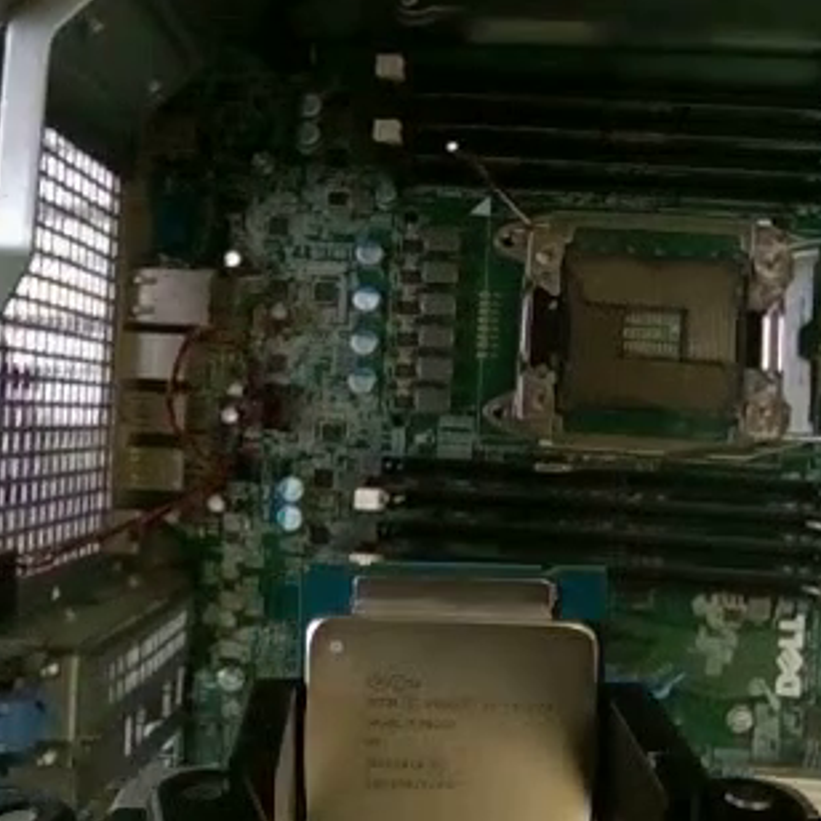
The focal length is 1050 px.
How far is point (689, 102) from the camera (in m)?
0.34
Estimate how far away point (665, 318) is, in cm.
33.7
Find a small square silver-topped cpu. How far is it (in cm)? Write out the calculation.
Location: (451, 731)
Edge pixels: (306, 739), (593, 752)
Size in the image = sqrt((593 - 306)**2 + (752 - 739)**2) = 287 px
Actual size ~ 3.7 cm
Depth = focal length * actual size / size in the image = 1050 * 3.7 / 287 = 13.5 cm
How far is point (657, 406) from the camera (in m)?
0.34
